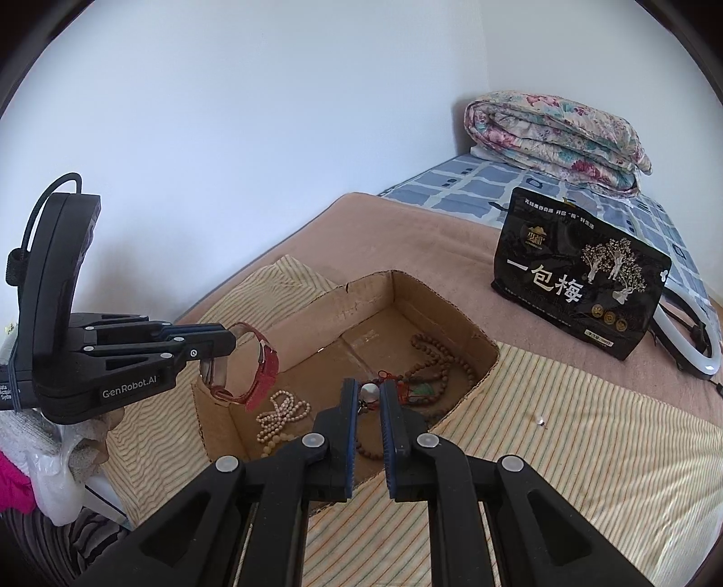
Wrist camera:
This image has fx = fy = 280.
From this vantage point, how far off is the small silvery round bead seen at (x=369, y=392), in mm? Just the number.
124

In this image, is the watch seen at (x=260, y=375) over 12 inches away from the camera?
No

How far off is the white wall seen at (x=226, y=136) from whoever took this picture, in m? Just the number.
0.355

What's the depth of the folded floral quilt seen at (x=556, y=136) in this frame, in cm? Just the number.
65.3

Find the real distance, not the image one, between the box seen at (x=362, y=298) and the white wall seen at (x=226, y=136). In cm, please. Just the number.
36.3

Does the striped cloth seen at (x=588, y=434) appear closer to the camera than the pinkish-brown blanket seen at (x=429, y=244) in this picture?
Yes

